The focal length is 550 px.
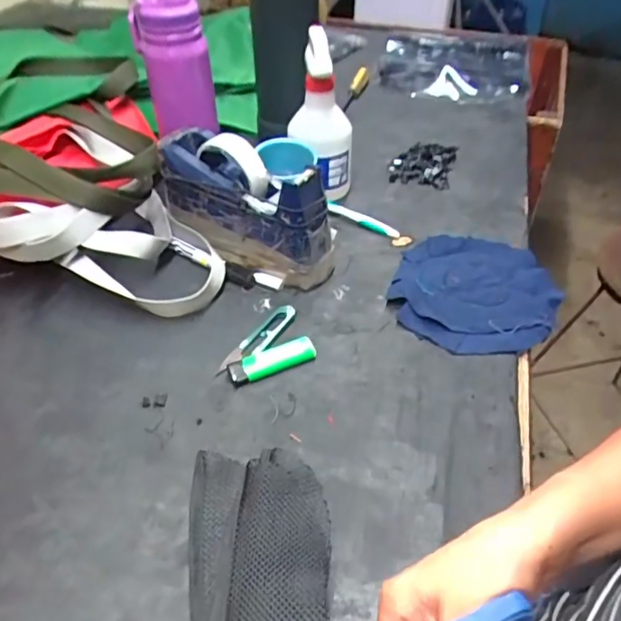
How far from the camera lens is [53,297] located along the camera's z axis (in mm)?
577

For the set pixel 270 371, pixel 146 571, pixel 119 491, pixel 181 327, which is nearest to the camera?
pixel 146 571

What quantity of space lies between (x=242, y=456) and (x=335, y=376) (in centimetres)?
11.2

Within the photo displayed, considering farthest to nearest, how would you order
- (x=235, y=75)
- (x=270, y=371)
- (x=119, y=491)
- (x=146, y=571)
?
(x=235, y=75), (x=270, y=371), (x=119, y=491), (x=146, y=571)

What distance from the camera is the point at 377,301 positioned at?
565 millimetres

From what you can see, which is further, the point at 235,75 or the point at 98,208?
the point at 235,75

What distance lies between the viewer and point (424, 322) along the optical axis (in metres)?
0.535

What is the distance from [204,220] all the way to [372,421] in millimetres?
286

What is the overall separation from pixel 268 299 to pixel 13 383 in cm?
24.8

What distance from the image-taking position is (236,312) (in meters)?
0.559

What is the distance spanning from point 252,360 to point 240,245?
14.9 centimetres

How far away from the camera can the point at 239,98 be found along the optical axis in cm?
90.3

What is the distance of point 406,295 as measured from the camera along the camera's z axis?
555 mm

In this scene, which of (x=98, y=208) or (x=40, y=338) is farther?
(x=98, y=208)

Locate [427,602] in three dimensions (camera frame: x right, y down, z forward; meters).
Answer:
(0.060, 0.150, 0.283)

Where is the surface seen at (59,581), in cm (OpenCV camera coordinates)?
(-16.9, 18.3, 36.9)

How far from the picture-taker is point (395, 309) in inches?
21.63

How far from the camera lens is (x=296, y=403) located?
47.6 cm

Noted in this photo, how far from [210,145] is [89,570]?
0.399 m

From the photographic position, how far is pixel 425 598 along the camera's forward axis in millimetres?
284

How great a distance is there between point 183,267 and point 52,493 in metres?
0.273

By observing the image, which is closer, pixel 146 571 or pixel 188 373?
pixel 146 571

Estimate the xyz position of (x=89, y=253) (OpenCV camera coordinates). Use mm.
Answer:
(-231, -60, 575)
